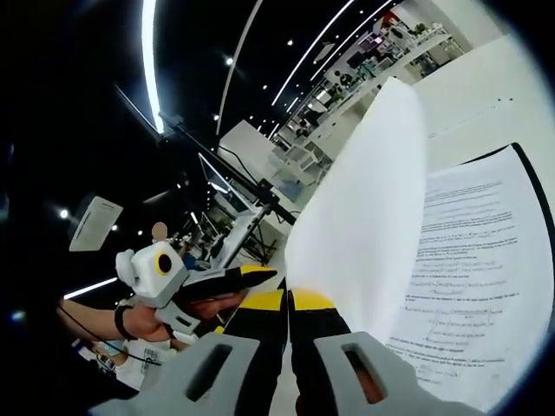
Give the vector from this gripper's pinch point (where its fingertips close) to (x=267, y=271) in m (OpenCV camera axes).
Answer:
(-0.027, 0.017, 0.107)

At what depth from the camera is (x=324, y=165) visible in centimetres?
326.4

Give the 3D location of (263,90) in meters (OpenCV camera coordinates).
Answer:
(-0.589, -3.311, 4.183)

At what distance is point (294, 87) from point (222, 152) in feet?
10.002

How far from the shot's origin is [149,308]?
163 mm

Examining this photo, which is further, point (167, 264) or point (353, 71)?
point (353, 71)

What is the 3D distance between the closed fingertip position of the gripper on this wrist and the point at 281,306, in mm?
38

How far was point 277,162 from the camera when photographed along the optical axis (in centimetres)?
396.1

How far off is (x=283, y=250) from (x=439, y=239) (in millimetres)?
453

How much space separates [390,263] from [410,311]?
76mm

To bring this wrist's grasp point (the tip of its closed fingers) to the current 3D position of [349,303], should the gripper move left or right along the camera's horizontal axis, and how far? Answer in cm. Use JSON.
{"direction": "right", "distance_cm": 7.8}

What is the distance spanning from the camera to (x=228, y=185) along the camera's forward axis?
490 mm

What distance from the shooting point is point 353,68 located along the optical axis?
3914 mm

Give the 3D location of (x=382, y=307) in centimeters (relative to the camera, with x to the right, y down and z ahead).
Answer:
(10.5, 10.2, 15.7)

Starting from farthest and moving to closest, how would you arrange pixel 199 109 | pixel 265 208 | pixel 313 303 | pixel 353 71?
1. pixel 353 71
2. pixel 199 109
3. pixel 265 208
4. pixel 313 303

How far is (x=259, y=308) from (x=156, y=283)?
15.6cm

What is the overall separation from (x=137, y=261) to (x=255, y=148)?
15.164 ft

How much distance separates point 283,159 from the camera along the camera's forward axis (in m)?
3.650

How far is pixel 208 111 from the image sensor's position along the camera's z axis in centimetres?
330.1

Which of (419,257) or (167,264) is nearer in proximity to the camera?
(419,257)

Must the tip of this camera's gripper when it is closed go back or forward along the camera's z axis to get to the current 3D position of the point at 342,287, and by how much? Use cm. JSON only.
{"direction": "forward", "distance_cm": 10.8}

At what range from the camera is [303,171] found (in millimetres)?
3503

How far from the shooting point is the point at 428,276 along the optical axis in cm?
13.3

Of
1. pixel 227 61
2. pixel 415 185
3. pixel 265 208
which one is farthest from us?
pixel 227 61

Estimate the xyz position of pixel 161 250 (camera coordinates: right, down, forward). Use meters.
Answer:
(-0.146, 0.046, 0.179)

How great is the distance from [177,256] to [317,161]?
3101mm

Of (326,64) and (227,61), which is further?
(326,64)
